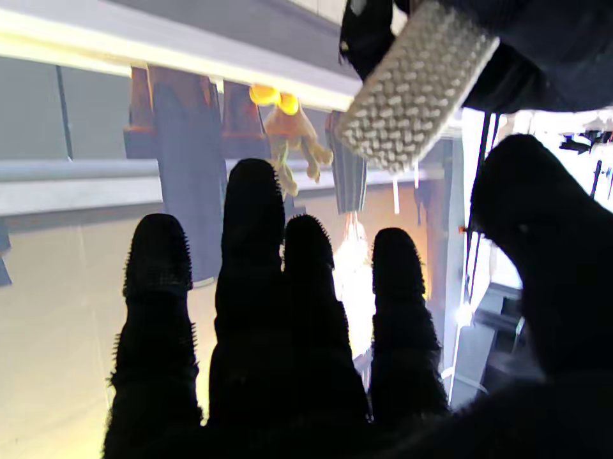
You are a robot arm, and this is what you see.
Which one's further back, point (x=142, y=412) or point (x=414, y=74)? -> Point (x=414, y=74).
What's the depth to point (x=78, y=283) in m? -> 0.336 m.
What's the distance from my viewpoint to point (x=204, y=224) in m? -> 0.432 m.
